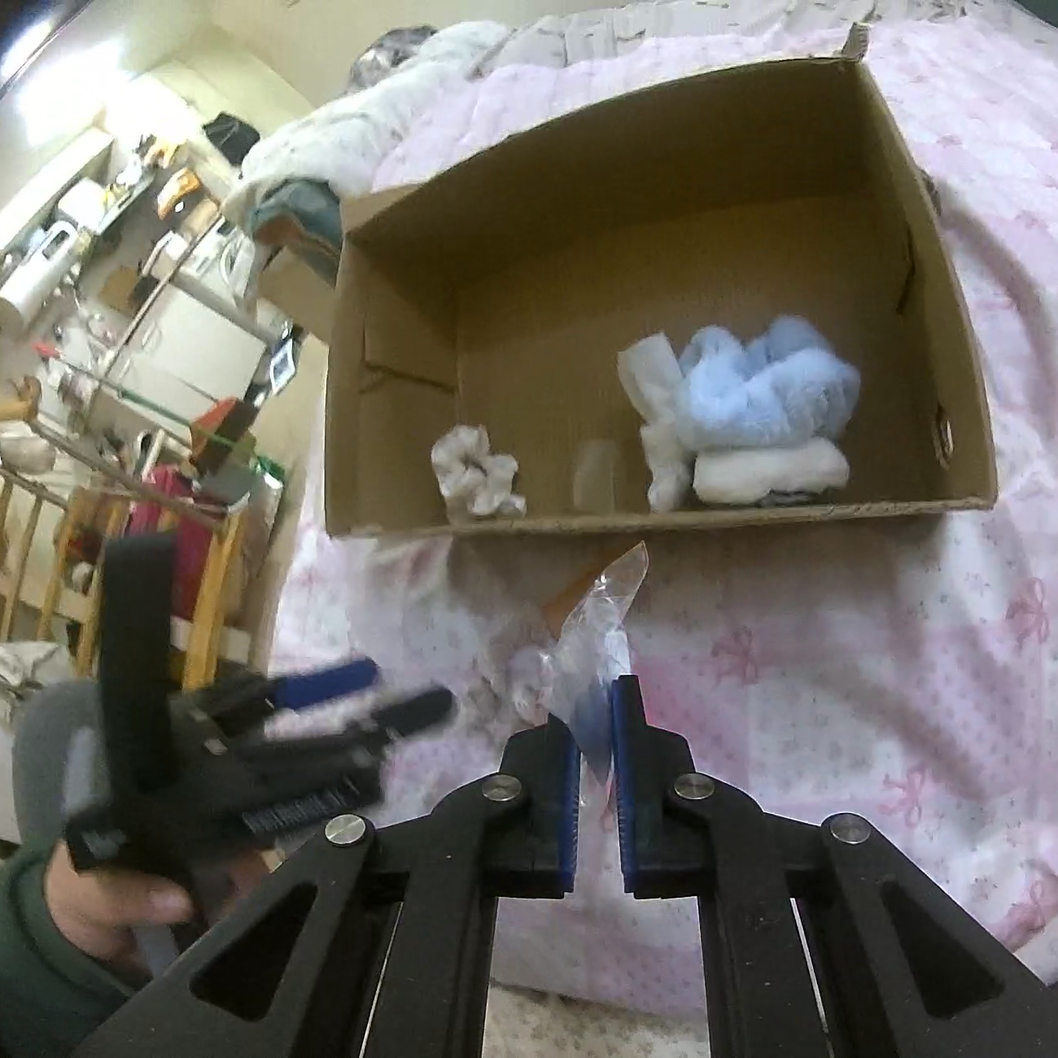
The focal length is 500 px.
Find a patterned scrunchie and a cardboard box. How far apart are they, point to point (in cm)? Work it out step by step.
Patterned scrunchie: at (474, 472), depth: about 27.1 cm
Cardboard box: at (959, 343), depth: about 11.2 cm
Gap in the image plane: about 17.9 cm
Depth gap = 27.1 - 11.2 = 15.9 cm
Total distance = sqrt(gap in the image plane^2 + depth gap^2) = sqrt(17.9^2 + 15.9^2) = 23.9 cm
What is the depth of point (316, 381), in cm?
167.7
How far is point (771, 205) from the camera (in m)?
0.209
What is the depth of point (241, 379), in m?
2.063
